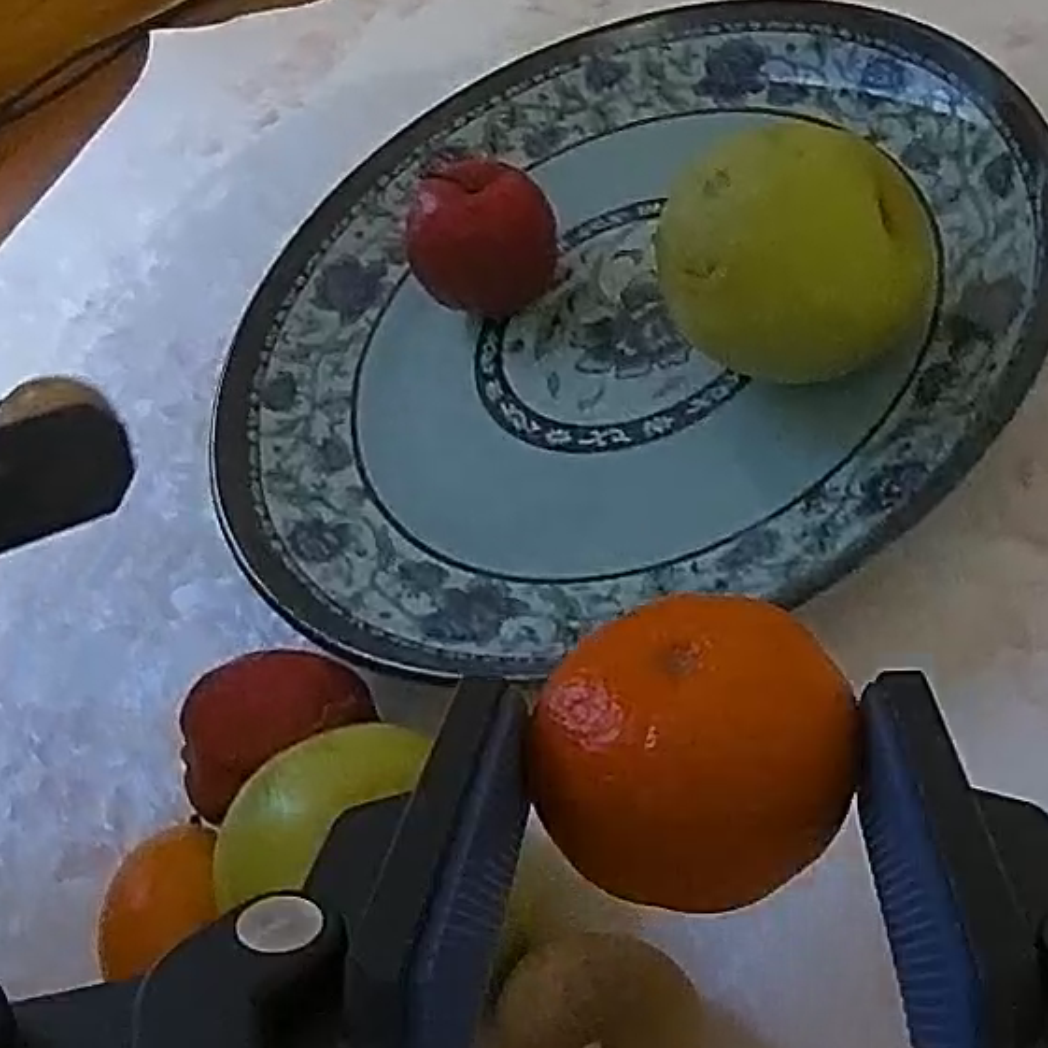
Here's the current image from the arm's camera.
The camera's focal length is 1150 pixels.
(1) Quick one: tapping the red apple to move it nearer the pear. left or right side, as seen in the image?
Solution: left
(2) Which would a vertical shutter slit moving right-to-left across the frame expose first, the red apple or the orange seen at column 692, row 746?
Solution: the orange
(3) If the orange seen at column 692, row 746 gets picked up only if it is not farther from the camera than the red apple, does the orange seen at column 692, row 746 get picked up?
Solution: yes
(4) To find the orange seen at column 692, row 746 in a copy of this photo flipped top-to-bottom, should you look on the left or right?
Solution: right
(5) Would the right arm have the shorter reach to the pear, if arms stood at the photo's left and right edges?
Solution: yes
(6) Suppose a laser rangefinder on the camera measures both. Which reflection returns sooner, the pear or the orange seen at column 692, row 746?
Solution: the orange
